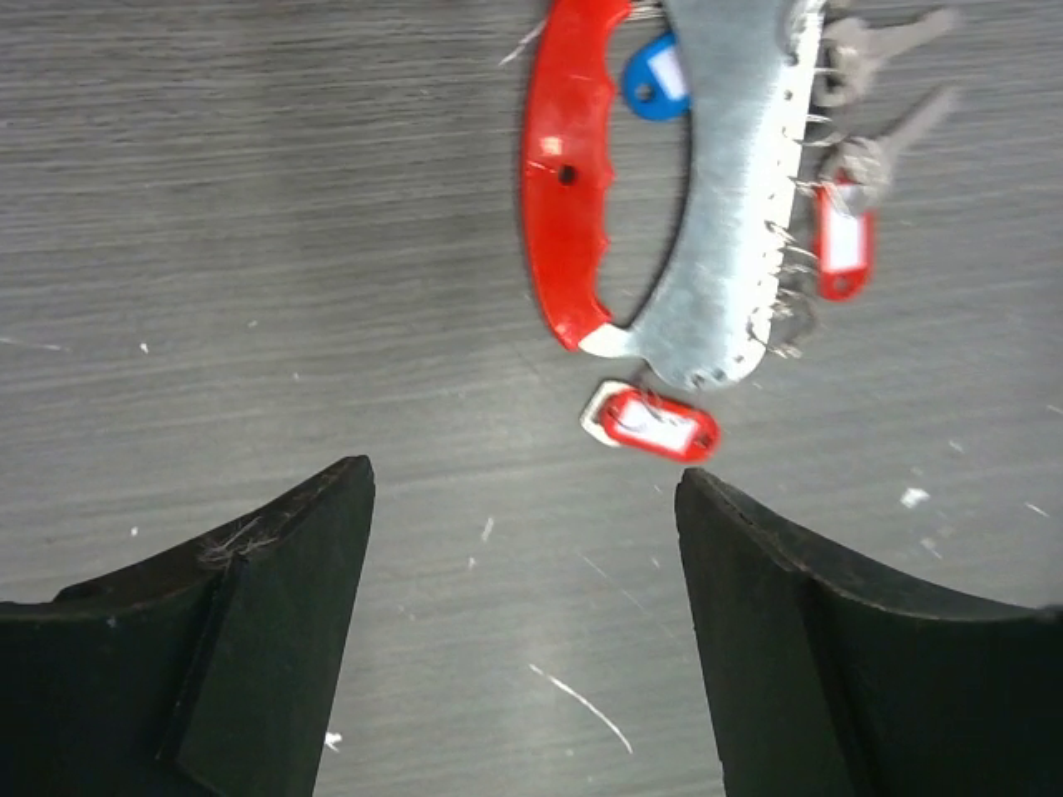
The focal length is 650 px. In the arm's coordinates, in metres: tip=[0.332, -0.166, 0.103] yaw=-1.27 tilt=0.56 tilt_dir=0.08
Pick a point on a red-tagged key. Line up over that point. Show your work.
Red-tagged key: at (622, 415)
Going straight down, the gripper lands at: (491, 366)
Offset right in the picture ≈ 0.048 m
Offset up in the picture ≈ -0.020 m
Picture right, in the arm's axes = (cos(yaw), sin(yaw)) = (cos(-1.27), sin(-1.27)) = (0.296, -0.955)
Picture up, in the arm's axes = (-sin(yaw), cos(yaw)) = (0.955, 0.296)
Move = offset right × picture right + offset up × picture up = 0.048 × (0.296, -0.955) + (-0.020) × (0.955, 0.296) = (-0.005, -0.052) m
Target = tip + move = (0.332, -0.166) + (-0.005, -0.052) = (0.327, -0.218) m
Length of the move = √((-0.005)² + (-0.052)²) = 0.052 m
Already lined up (within 0.02 m)? 0.052 ≥ 0.02, so no
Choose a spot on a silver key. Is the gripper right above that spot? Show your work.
Silver key: at (857, 48)
Going straight down, the gripper lands at: (491, 366)
Offset right in the picture ≈ 0.118 m
Offset up in the picture ≈ 0.105 m
Picture right, in the arm's axes = (cos(yaw), sin(yaw)) = (cos(-1.27), sin(-1.27)) = (0.296, -0.955)
Picture up, in the arm's axes = (-sin(yaw), cos(yaw)) = (0.955, 0.296)
Move = offset right × picture right + offset up × picture up = 0.118 × (0.296, -0.955) + 0.105 × (0.955, 0.296) = (0.135, -0.082) m
Target = tip + move = (0.332, -0.166) + (0.135, -0.082) = (0.467, -0.248) m
Length of the move = √(0.135² + (-0.082)²) = 0.158 m
Lined up (within 0.02 m)? 0.158 ≥ 0.02, so no
